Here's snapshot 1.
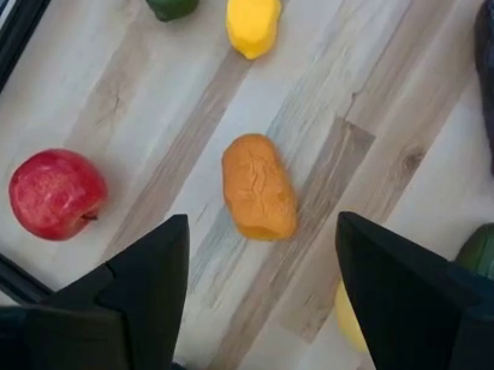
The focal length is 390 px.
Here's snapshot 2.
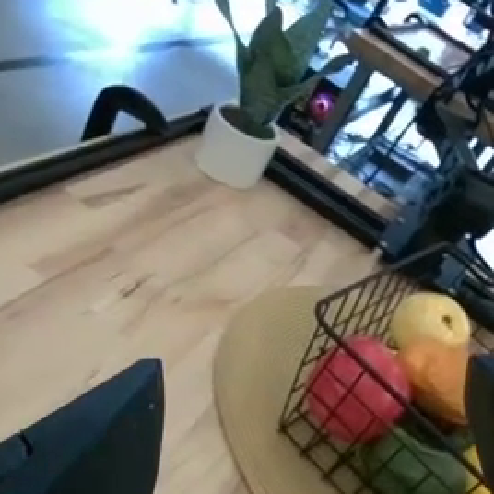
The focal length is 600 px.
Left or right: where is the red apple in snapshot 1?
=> Left
